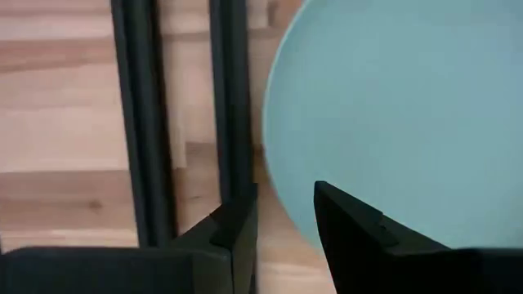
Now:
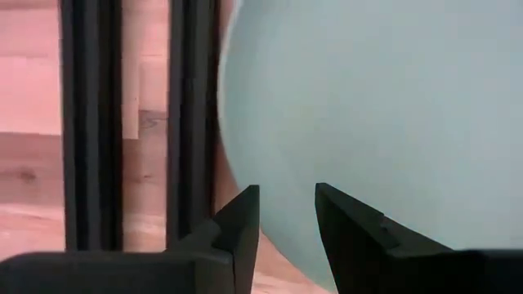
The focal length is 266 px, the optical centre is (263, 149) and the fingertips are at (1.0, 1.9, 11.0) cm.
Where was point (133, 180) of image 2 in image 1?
[185, 200]
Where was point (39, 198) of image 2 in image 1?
[108, 222]
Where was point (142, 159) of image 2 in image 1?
[191, 183]
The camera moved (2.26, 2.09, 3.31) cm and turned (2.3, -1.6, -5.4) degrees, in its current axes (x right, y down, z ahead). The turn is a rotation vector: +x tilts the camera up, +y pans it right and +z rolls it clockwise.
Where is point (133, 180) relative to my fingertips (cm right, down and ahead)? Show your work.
In image 1: (185, 200)
Lens distortion: small
Without the rotation = (185, 200) rotated by (-2.3, 1.6, 5.4) degrees = (187, 203)
Shift in x = 187 - 133 = 54 px
Pixels from centre = 187 - 263 = -76 px
Depth = (focal length * move right - pixels from centre * move ahead) / shift = (266 * 2.26 - (-76) * 3.31) / 54 = (601.16 - (-251.56)) / 54 = 852.72 / 54 = 15.8 cm
Right of the camera = (x - centre x) * depth / focal length = (133 - 263) * 15.8 / 266 = -7.7 cm
Down from the camera = (y - centre y) * depth / focal length = (180 - 149) * 15.8 / 266 = 1.8 cm
Offset = (right, down, depth) - fingertips = (-7.7, 1.8, 15.8) - (1.0, 1.9, 11.0) = (-8.7, -0.1, 4.8) cm
Would the fingertips close on that exact spot? no
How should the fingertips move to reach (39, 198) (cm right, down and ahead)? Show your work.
In image 1: (108, 222)
Lens distortion: small
Without the rotation = (108, 222) rotated by (-2.3, 1.6, 5.4) degrees = (110, 218)
Shift in x = 110 - 39 = 71 px
Pixels from centre = 110 - 263 = -153 px
Depth = (focal length * move right - pixels from centre * move ahead) / shift = (266 * 2.26 - (-153) * 3.31) / 71 = (601.16 - (-506.43)) / 71 = 1107.59 / 71 = 15.6 cm
Right of the camera ~ -13.4 cm
Down from the camera ~ 2.9 cm
Offset = (right, down, depth) - fingertips = (-13.4, 2.9, 15.6) - (1.0, 1.9, 11.0) = (-14.4, 1.0, 4.6) cm
Would the fingertips close on that exact spot? no
